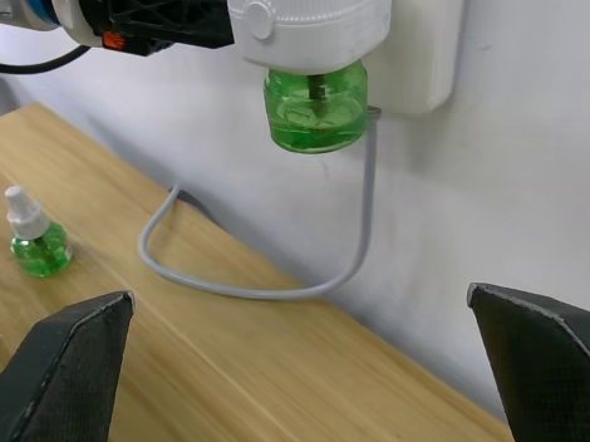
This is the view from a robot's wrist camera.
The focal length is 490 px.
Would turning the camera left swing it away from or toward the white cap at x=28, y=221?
Toward

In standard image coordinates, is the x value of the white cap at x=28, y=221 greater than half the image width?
No

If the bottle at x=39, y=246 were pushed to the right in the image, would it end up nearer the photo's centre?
Yes

